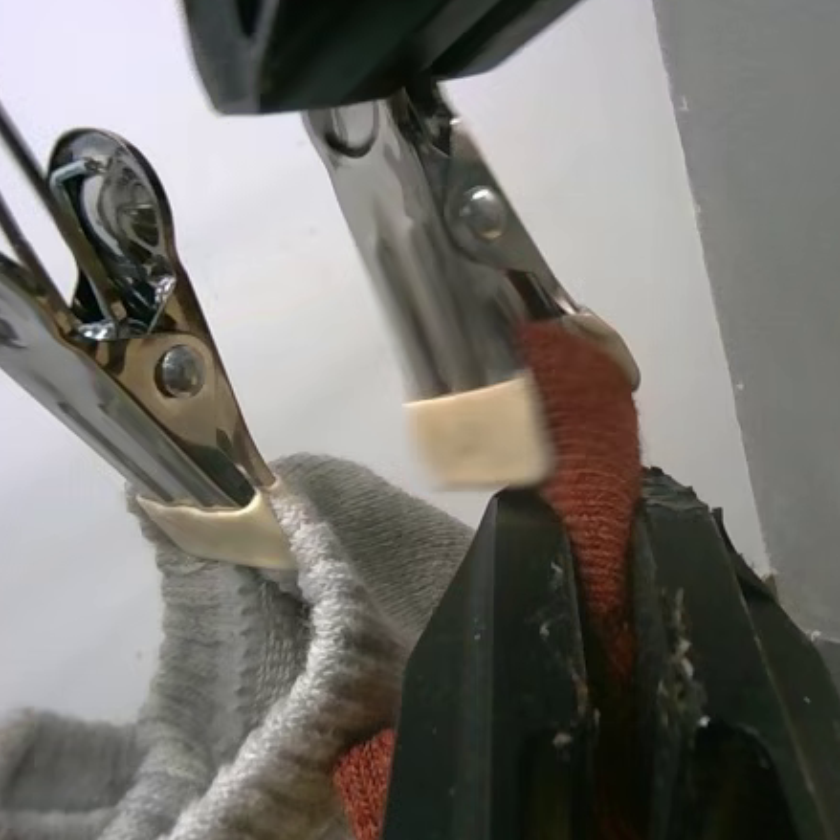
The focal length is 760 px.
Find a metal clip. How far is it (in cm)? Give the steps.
Pixel: (458, 268)
Edge pixels: (414, 86), (550, 468)
Apparent span = sqrt((550 - 414)**2 + (468 - 86)**2) = 405 px
Actual span ~ 4.4 cm
Distance = focal length * actual span / apparent span = 760 * 4.4 / 405 = 8.3 cm
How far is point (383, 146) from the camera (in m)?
0.08
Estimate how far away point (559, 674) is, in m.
0.06
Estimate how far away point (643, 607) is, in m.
0.07
